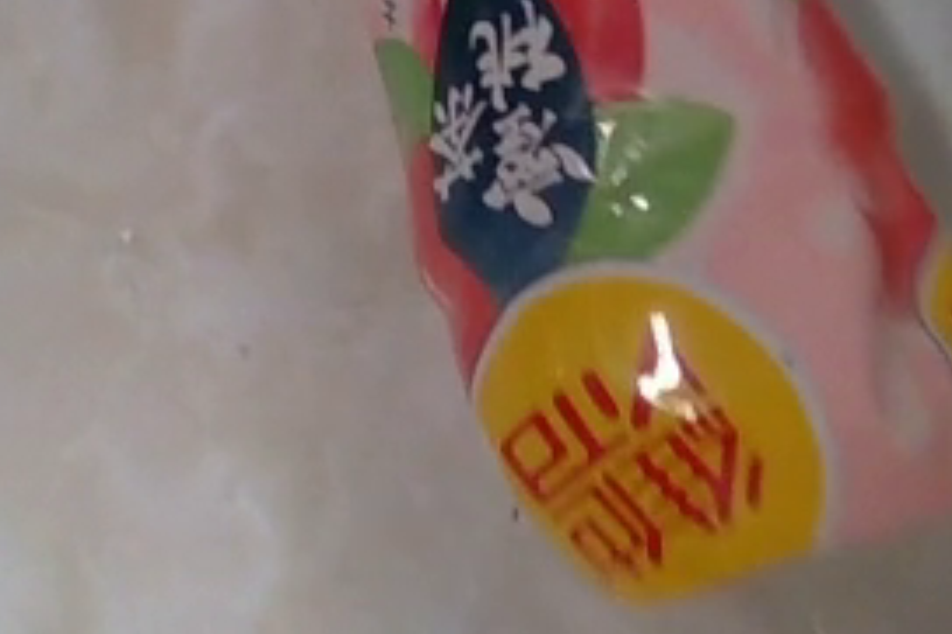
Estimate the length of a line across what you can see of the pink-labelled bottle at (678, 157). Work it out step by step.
Real size ≈ 6.5 cm
Opposite edges: (422, 270), (874, 72)
Size in the image = sqrt((874 - 422)^2 + (270 - 72)^2) = 493 px
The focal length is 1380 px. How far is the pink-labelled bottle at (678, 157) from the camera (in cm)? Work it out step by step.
Distance from the camera = focal length * real size / size in the image = 1380 * 6.5 / 493 = 18.2 cm
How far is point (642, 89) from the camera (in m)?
0.170
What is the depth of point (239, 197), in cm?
23.4
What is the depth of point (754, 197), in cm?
16.3
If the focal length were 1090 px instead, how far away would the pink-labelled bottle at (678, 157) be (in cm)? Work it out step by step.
Distance from the camera = focal length * real size / size in the image = 1090 * 6.5 / 493 = 14.4 cm
